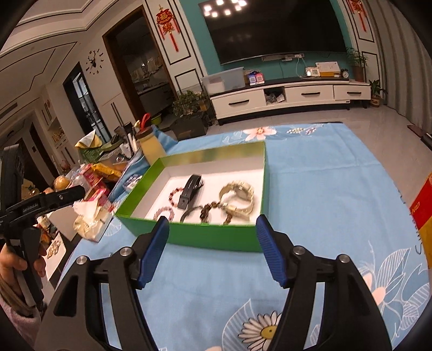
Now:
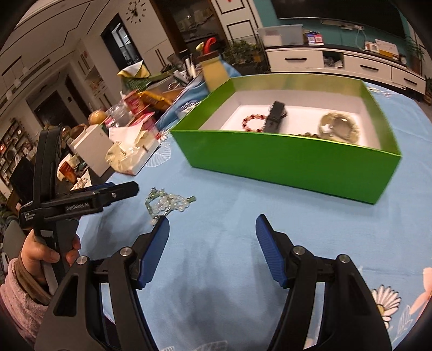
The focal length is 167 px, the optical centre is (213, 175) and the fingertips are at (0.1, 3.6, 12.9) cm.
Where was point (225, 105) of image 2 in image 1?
[158, 179]
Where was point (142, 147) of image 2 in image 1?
[100, 220]
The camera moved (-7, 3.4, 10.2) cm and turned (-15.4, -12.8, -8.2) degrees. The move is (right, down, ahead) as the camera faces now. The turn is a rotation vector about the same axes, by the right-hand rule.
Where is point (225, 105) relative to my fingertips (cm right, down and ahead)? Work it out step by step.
Match in image 1: (158, 179)
Lens distortion: too large to triangulate
Estimated depth ≈ 31.9 cm
Right of the camera ≈ 2.5 cm
Down from the camera ≈ -14.4 cm
Offset = (right, down, depth) - fingertips = (2.5, -14.4, 31.9) - (0.1, 3.6, 12.9) = (2.4, -18.0, 19.0) cm
Is that point where the fingertips would close? no
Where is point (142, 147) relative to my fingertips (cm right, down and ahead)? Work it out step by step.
Match in image 1: (100, 220)
Lens distortion: too large to triangulate
Estimated depth ≈ 32.0 cm
Right of the camera ≈ -14.7 cm
Down from the camera ≈ -5.9 cm
Offset = (right, down, depth) - fingertips = (-14.7, -5.9, 32.0) - (0.1, 3.6, 12.9) = (-14.8, -9.5, 19.1) cm
Is that point where the fingertips would close? no
